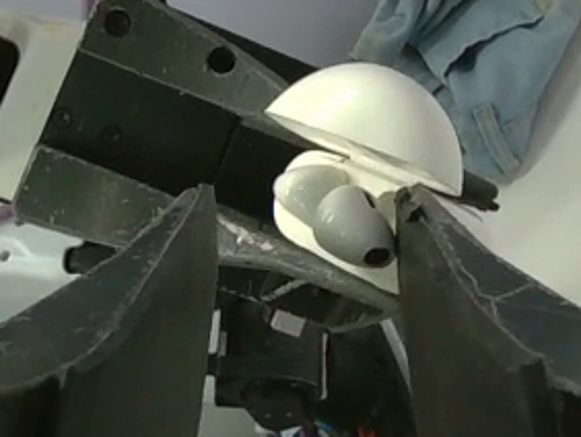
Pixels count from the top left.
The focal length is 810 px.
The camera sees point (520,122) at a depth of 22.0 in.
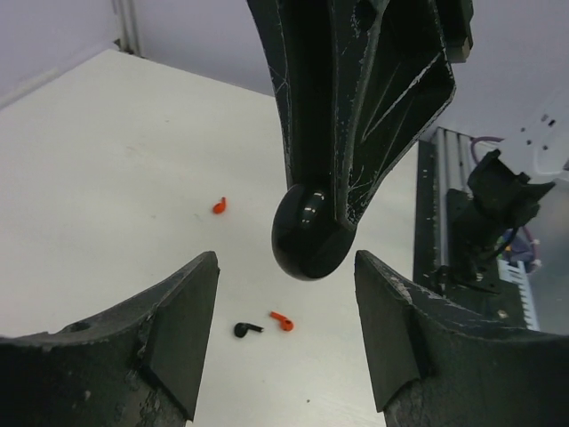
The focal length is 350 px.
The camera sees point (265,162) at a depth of 23.1 in.
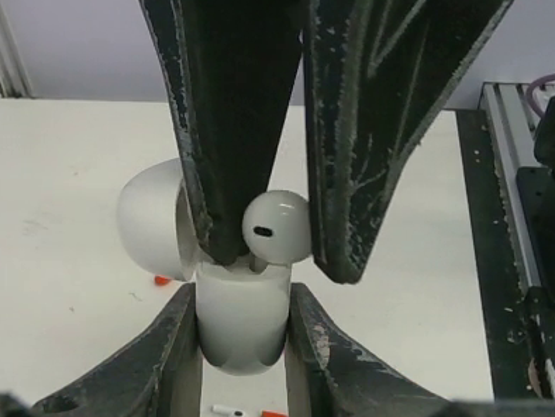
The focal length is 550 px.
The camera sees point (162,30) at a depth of 4.0 in.
